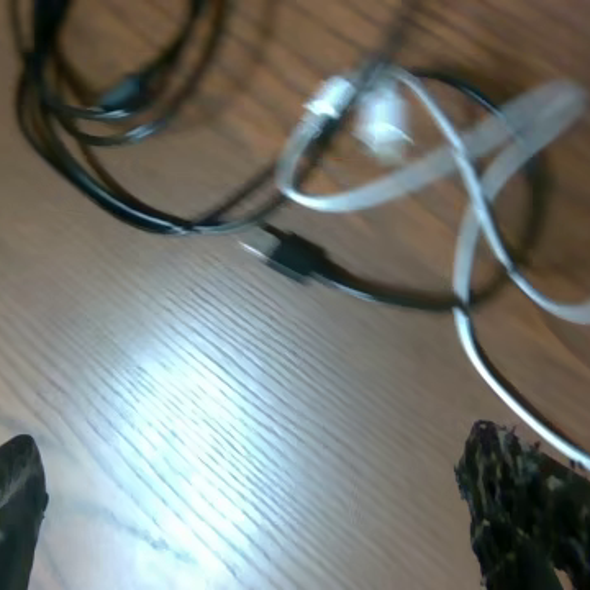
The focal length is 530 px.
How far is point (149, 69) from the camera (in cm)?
25.3
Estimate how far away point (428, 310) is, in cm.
21.9
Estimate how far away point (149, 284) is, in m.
0.260
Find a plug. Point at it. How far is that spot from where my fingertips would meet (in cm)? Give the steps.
Where the fingertips would meet: pixel (237, 487), depth ≈ 9.5 cm
Plug: pixel (381, 128), depth ≈ 22.1 cm
Ahead = object depth - fingertip depth = 22.1 - 9.5 = 12.6 cm
Right of the fingertips ≈ 5.9 cm
Down from the fingertips ≈ -10.3 cm
Straight-line distance = sqrt(ahead^2 + right^2 + down^2) = sqrt(12.6^2 + 5.9^2 + (-10.3)^2) = 17.3 cm
